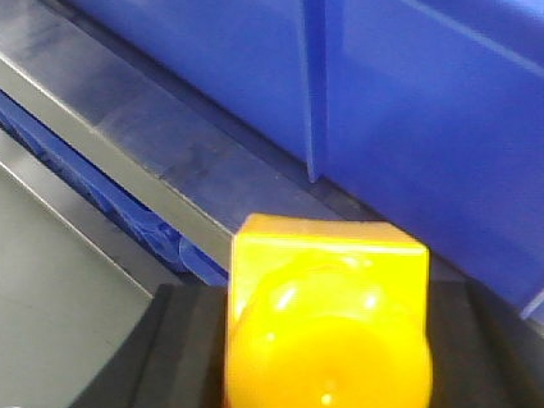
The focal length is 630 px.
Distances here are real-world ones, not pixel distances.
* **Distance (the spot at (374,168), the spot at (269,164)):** 5.9 centimetres
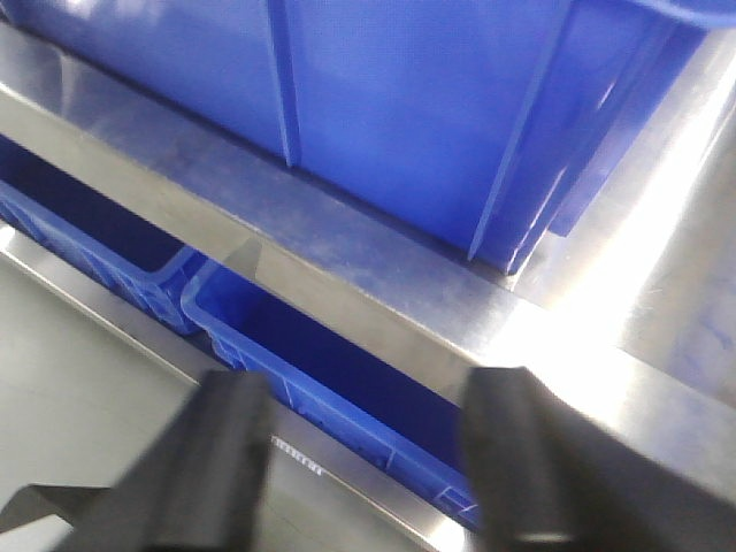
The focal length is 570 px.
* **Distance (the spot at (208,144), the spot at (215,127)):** 2.5 centimetres
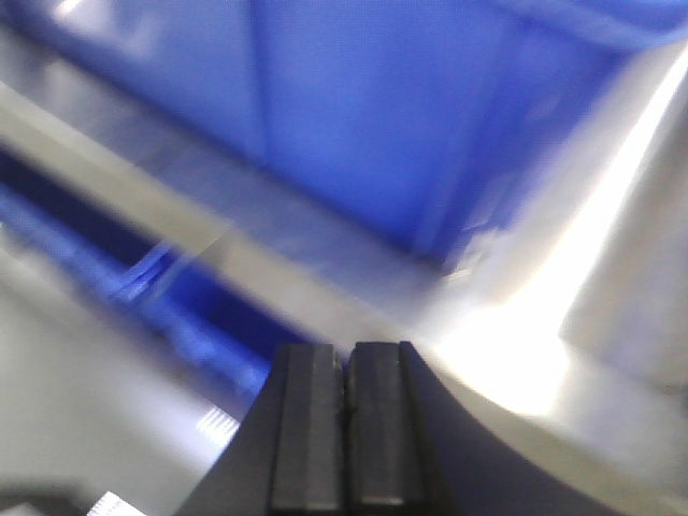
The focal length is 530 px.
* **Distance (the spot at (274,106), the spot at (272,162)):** 3.9 centimetres
